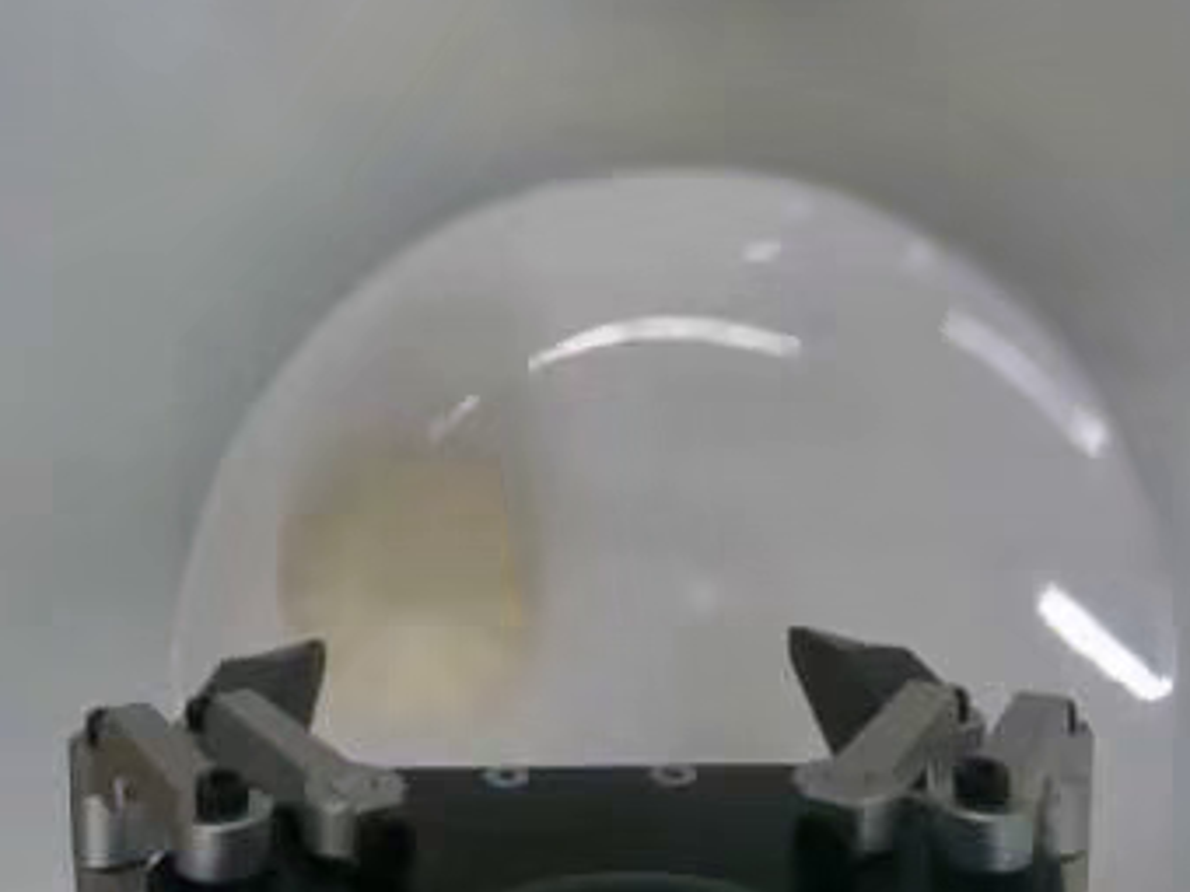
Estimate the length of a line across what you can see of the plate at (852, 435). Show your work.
Real size ≈ 28.6 cm
Opposite edges: (244, 424), (1159, 548)
Size in pixels = sqrt((1159 - 244)^2 + (548 - 424)^2) = 923 px
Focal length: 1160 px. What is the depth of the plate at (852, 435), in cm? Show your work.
Distance from the camera = focal length * real size / size in pixels = 1160 * 28.6 / 923 = 35.9 cm
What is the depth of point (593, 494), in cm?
36.6
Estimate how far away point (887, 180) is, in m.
0.379
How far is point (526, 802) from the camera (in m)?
0.158
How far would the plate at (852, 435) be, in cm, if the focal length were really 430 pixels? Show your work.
Distance from the camera = focal length * real size / size in pixels = 430 * 28.6 / 923 = 13.3 cm
